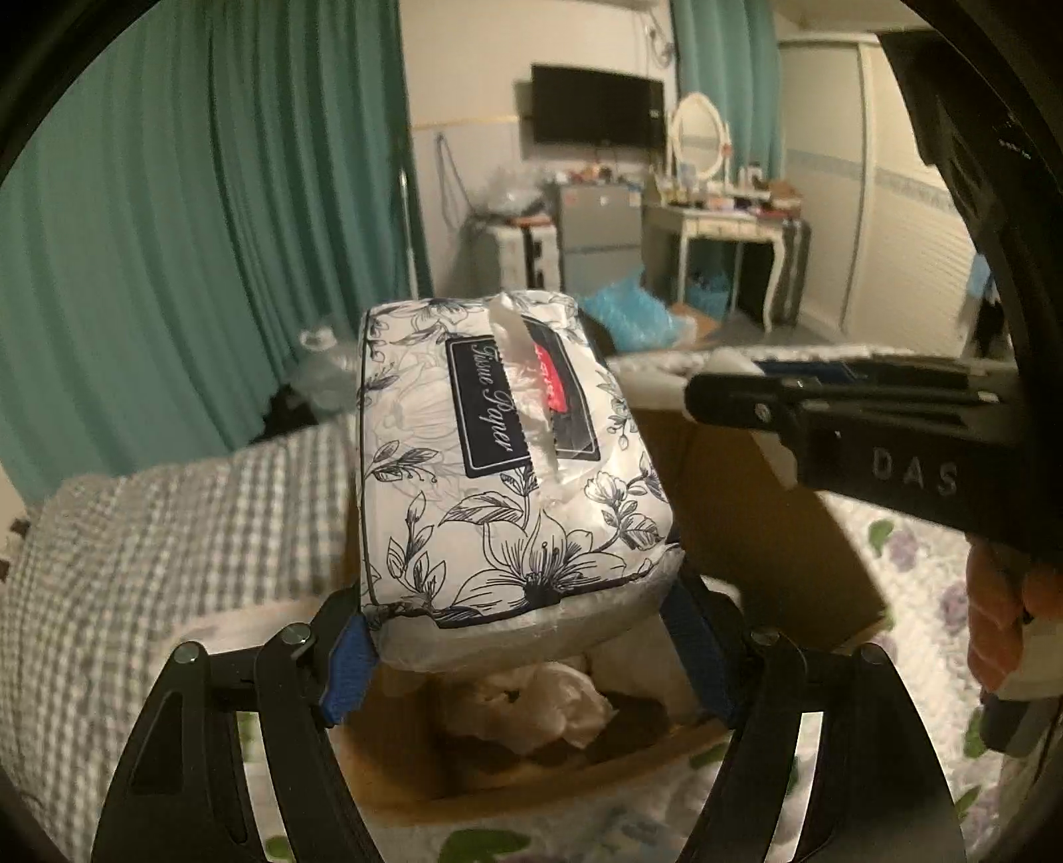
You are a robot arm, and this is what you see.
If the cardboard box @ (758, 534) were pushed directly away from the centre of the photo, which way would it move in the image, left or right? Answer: Right
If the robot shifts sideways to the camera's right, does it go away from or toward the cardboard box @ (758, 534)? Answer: Toward
